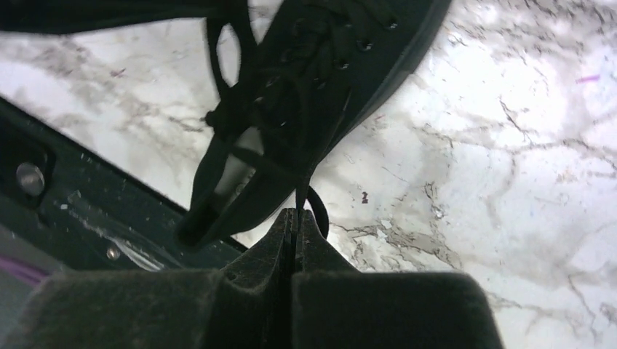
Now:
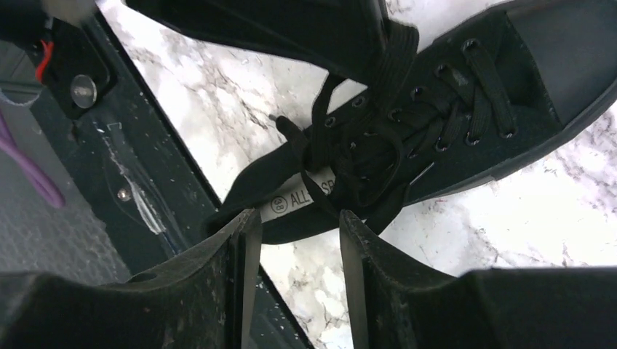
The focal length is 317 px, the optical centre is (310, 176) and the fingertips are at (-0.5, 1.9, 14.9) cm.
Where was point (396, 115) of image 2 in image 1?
[289, 56]
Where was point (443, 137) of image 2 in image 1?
[336, 54]
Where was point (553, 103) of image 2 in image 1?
out of view
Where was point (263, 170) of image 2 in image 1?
[207, 166]
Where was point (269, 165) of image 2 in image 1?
[210, 159]
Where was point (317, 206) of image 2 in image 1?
[261, 173]
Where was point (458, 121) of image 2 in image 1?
[341, 34]
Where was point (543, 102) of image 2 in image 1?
out of view
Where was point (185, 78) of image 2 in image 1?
[111, 122]
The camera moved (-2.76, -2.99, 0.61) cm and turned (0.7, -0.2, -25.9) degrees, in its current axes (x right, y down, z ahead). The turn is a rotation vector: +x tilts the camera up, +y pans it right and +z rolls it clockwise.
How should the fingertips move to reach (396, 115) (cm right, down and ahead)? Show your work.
Same point in image 1: (289, 56)
Lens distortion: small
With the camera's turn undone = (289, 56) rotated by (-0.7, 0.2, 25.9) degrees = (344, 63)
Shift in x = 344 - 396 = -52 px
Pixels from centre = 344 - 310 = 34 px
Depth = (focal length · move right - pixels from centre · move ahead) / shift = (317 · (-2.76) - 34 · 0.61) / (-52) = (-874.92 - 20.74) / (-52) = -895.66 / (-52) = 17.2 cm
Right of the camera = (x - centre x) · depth / focal length = (396 - 310) · 17.2 / 317 = 4.7 cm
Down from the camera = (y - centre y) · depth / focal length = (115 - 176) · 17.2 / 317 = -3.3 cm
From the fingertips = (right, down, depth) - fingertips = (4.7, -3.3, 17.2) - (-0.5, 1.9, 14.9) = (5.2, -5.2, 2.3) cm
If I closed now, would that point be between the fingertips? no
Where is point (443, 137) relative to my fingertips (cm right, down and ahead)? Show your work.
Same point in image 1: (336, 54)
Lens distortion: small
With the camera's turn undone = (336, 54) rotated by (-0.7, 0.2, 25.9) degrees = (387, 82)
Shift in x = 387 - 443 = -56 px
Pixels from centre = 387 - 310 = 77 px
Depth = (focal length · move right - pixels from centre · move ahead) / shift = (317 · (-2.76) - 77 · 0.61) / (-56) = (-874.92 - 46.97) / (-56) = -921.89 / (-56) = 16.5 cm
Right of the camera = (x - centre x) · depth / focal length = (443 - 310) · 16.5 / 317 = 6.9 cm
Down from the camera = (y - centre y) · depth / focal length = (137 - 176) · 16.5 / 317 = -2.0 cm
From the fingertips = (right, down, depth) - fingertips = (6.9, -2.0, 16.5) - (-0.5, 1.9, 14.9) = (7.4, -3.9, 1.6) cm
If I closed now, would that point be between the fingertips? no
